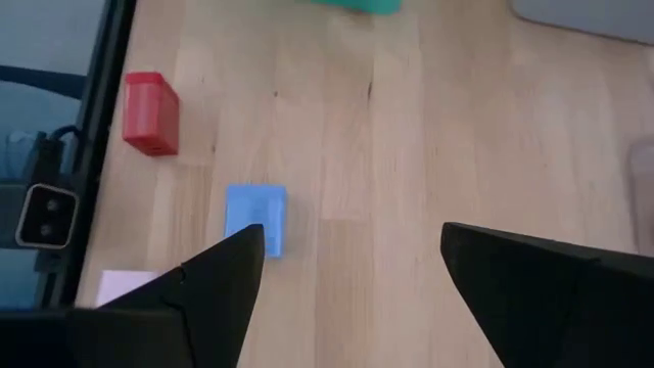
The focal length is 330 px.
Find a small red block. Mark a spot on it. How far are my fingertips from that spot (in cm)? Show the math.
Where the fingertips would meet: at (358, 239), depth ≈ 10.9 cm
Small red block: at (150, 112), depth ≈ 25.2 cm
Ahead = object depth − fingertip depth = 25.2 − 10.9 = 14.3 cm
Right of the fingertips ≈ -14.4 cm
Down from the fingertips ≈ -7.2 cm
Distance = √(ahead² + right² + down²) = √(14.3² + (-14.4)² + (-7.2)²) = 21.5 cm
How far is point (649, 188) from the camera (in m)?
0.305
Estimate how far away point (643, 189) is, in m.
0.305
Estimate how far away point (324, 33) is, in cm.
32.7
